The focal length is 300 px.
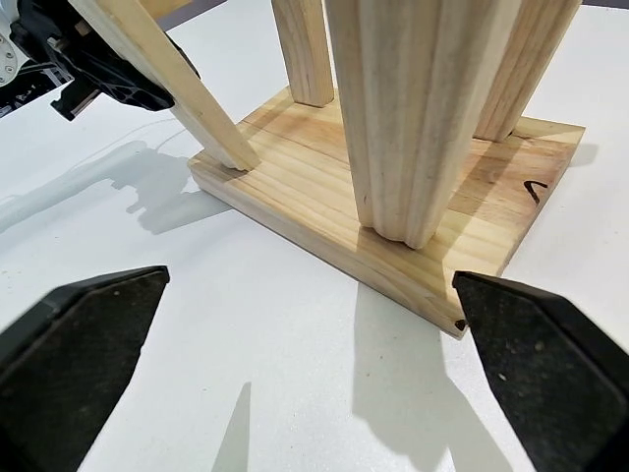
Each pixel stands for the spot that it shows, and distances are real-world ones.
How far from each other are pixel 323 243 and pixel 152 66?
0.130m

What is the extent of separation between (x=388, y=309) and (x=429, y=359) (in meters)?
0.029

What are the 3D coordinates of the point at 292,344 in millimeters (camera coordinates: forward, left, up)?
(150, 10, -45)

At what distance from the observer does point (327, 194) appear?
0.185 metres

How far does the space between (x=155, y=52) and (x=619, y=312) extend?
0.249 meters

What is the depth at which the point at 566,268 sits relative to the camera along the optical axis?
14.2 centimetres

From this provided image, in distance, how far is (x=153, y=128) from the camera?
365mm

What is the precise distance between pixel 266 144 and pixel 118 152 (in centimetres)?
23.3

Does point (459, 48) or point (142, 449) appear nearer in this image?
point (459, 48)

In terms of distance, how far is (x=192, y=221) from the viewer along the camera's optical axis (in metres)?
0.234

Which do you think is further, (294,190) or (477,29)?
(294,190)

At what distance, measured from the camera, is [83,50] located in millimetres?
184

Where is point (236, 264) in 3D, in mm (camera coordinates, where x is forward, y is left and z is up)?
(194, 50, -6)

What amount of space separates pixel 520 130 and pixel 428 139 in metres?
0.134

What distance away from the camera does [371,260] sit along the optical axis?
5.93 inches

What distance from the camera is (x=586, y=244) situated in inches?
5.77

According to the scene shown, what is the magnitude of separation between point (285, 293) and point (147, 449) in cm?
9.6

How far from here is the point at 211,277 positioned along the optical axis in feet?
0.627

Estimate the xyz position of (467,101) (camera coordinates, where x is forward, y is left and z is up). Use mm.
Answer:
(82, -42, 42)

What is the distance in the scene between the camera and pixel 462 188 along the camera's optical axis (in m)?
0.156

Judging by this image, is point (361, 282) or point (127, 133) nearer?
point (361, 282)

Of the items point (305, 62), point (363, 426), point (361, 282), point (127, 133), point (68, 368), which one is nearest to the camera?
point (68, 368)

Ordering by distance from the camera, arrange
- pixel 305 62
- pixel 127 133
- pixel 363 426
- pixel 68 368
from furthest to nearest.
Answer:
pixel 127 133, pixel 305 62, pixel 363 426, pixel 68 368
